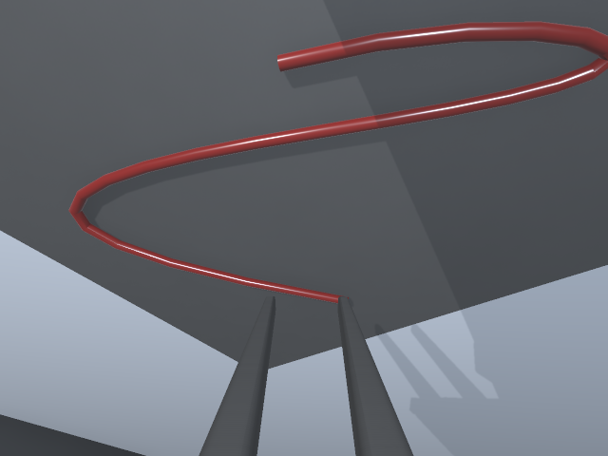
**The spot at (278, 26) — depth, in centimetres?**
The spot at (278, 26) lies at roughly 12.6 cm from the camera.

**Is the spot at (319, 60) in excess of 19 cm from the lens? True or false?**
false

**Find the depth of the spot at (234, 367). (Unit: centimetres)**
In camera coordinates, the spot at (234, 367) has a depth of 34.3 cm.

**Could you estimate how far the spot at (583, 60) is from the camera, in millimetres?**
The distance between the lens and the spot at (583, 60) is 129 mm.

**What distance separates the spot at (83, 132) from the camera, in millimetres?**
Measured from the camera, the spot at (83, 132) is 163 mm away.

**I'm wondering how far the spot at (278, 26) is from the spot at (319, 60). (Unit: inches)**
Measured point to point, the spot at (319, 60) and the spot at (278, 26) are 0.8 in apart.

